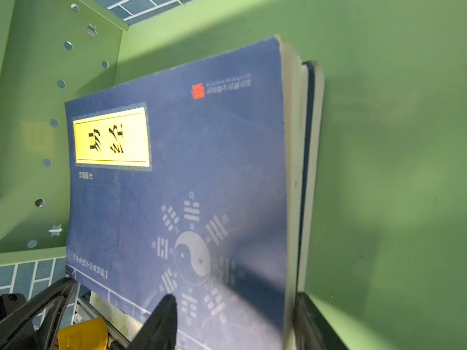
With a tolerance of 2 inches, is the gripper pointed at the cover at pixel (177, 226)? Yes
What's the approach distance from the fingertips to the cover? About 1 inch
